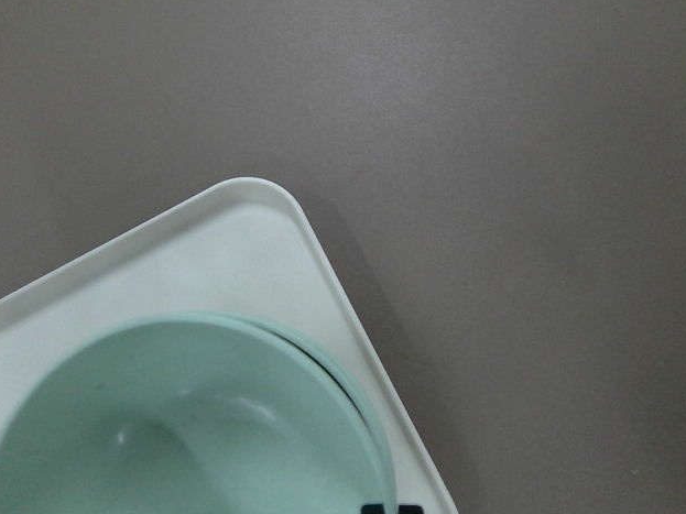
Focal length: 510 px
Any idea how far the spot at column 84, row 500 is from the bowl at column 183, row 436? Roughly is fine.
Roughly 43 mm.

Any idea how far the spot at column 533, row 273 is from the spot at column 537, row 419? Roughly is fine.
Roughly 70 mm.

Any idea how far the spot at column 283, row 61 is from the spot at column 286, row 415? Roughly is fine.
Roughly 195 mm.

